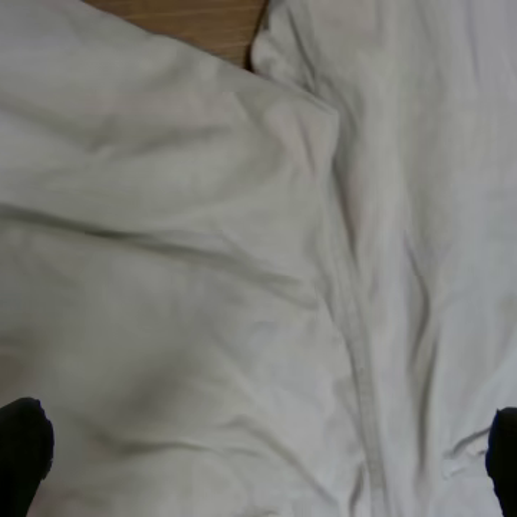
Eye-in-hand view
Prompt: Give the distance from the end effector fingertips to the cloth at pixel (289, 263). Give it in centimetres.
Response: 22.9cm

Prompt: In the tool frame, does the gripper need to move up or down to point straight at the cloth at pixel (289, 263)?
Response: down

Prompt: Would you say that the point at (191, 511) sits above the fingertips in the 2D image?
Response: no

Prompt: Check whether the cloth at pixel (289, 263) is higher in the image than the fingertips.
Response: yes

